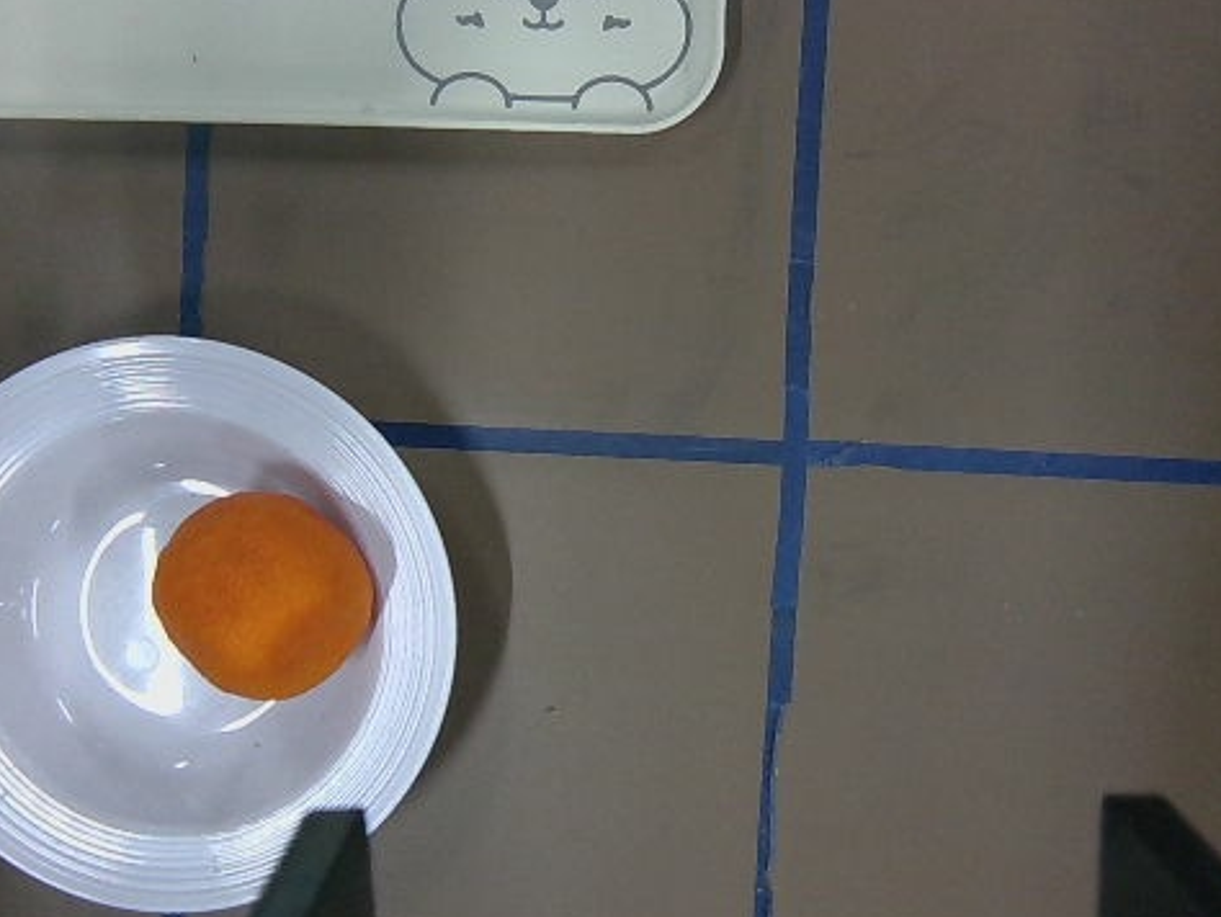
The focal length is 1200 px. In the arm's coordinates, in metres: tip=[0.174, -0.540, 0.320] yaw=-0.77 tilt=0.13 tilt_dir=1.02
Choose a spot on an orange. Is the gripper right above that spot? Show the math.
Orange: at (264, 591)
Where the gripper would land: (696, 551)
Error right in the picture ≈ -0.154 m
Error up in the picture ≈ -0.003 m
Picture right, in the arm's axes = (cos(yaw), sin(yaw)) = (cos(-0.77), sin(-0.77)) = (0.718, -0.696)
Picture up, in the arm's axes = (-sin(yaw), cos(yaw)) = (0.696, 0.718)
Move = error right * picture right + error up * picture up = -0.154 * (0.718, -0.696) + (-0.003) * (0.696, 0.718) = (-0.113, 0.105) m
Target = tip + move = (0.174, -0.540) + (-0.113, 0.105) = (0.061, -0.435) m
Length of the move = sqrt((-0.113)^2 + 0.105^2) = 0.154 m
Lined up (within 0.02 m)? 0.154 >= 0.02, so no
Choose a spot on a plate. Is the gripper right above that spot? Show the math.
Plate: at (132, 784)
Where the gripper would land: (696, 551)
Error right in the picture ≈ -0.228 m
Error up in the picture ≈ -0.088 m
Picture right, in the arm's axes = (cos(yaw), sin(yaw)) = (cos(-0.77), sin(-0.77)) = (0.718, -0.696)
Picture up, in the arm's axes = (-sin(yaw), cos(yaw)) = (0.696, 0.718)
Move = error right * picture right + error up * picture up = -0.228 * (0.718, -0.696) + (-0.088) * (0.696, 0.718) = (-0.225, 0.096) m
Target = tip + move = (0.174, -0.540) + (-0.225, 0.096) = (-0.051, -0.444) m
Length of the move = sqrt((-0.225)^2 + 0.096^2) = 0.245 m
Lined up (within 0.02 m)? 0.245 >= 0.02, so no
